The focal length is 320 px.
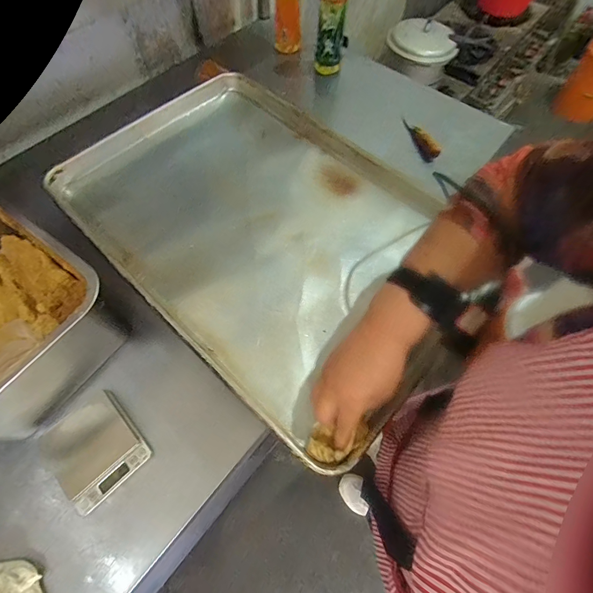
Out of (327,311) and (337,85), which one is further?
(337,85)

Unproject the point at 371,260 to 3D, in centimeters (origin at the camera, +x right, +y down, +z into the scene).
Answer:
(11.1, -5.4, 47.6)

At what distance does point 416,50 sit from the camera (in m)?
1.27

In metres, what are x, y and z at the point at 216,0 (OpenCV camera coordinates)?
(-0.212, -0.789, 0.853)

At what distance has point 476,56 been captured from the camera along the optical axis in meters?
1.41

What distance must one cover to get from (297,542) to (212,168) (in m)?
1.17

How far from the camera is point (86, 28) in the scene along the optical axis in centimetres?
67.8

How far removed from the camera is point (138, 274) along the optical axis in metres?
0.45

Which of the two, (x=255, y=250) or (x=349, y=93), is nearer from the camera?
(x=255, y=250)

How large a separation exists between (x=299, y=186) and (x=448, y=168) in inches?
15.76

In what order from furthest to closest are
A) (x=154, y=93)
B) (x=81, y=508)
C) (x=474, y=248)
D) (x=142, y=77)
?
(x=154, y=93)
(x=142, y=77)
(x=81, y=508)
(x=474, y=248)

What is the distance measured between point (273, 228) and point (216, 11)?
0.80m

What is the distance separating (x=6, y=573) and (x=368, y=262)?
1.934ft

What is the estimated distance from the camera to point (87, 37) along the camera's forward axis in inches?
27.13

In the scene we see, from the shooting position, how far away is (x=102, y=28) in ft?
2.28

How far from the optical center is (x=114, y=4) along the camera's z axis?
0.67 meters

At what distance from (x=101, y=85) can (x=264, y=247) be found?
2.230ft

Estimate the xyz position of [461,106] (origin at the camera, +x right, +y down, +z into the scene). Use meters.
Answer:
(0.404, -0.467, 0.786)

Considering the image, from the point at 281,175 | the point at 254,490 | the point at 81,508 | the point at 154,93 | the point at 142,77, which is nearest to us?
the point at 81,508

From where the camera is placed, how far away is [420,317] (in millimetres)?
311

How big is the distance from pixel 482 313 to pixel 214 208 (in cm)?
40.3

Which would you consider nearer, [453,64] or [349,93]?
[349,93]

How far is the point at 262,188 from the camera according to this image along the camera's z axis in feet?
1.72
